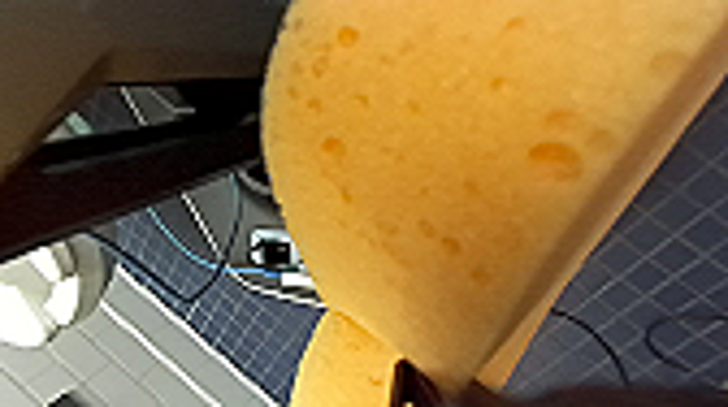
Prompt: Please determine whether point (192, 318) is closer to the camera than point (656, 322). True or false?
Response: False.

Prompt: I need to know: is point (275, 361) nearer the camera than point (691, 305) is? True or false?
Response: False.

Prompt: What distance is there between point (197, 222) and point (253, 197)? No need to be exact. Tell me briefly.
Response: ~105 millimeters

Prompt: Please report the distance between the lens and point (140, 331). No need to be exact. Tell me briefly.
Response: I'd estimate 1035 millimeters.

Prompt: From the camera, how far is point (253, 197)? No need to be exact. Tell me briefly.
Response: Somewhere near 435 millimeters.

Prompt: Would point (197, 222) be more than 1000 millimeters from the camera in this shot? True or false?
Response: False.

